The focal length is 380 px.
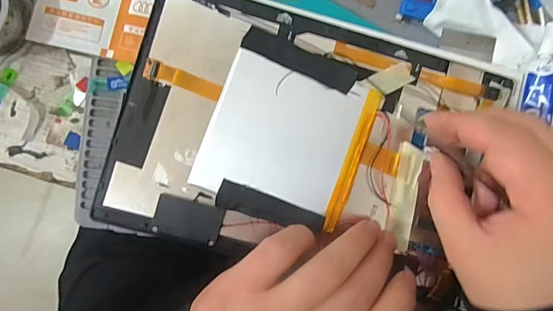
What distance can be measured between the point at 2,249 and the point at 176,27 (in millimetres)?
1004

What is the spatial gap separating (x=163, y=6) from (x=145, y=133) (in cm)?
8.1

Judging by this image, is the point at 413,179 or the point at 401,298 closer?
the point at 401,298

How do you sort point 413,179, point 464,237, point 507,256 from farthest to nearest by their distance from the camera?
1. point 413,179
2. point 464,237
3. point 507,256

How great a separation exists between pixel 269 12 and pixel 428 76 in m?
0.112

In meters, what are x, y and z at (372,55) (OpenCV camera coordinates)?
(0.063, -0.065, 0.240)

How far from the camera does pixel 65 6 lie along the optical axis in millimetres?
253

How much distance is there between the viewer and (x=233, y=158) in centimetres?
24.1

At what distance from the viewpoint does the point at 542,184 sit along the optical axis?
153 millimetres

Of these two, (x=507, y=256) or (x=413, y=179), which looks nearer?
(x=507, y=256)

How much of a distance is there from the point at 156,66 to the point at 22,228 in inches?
36.35

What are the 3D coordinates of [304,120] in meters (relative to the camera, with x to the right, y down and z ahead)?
(0.019, -0.023, 0.241)

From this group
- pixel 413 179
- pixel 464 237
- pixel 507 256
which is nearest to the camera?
pixel 507 256

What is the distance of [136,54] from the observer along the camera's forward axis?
250 mm

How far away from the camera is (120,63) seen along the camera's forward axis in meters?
0.253

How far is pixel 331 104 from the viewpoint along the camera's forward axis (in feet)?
0.785

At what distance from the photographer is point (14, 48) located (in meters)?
0.258

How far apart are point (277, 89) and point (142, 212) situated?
11.1 cm

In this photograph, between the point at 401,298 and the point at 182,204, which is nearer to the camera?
the point at 401,298

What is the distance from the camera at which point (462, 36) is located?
0.831 feet

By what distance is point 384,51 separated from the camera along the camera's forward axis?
0.787 ft

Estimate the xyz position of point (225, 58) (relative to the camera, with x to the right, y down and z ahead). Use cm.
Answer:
(-3.2, -6.2, 24.2)

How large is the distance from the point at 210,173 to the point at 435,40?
18.0cm
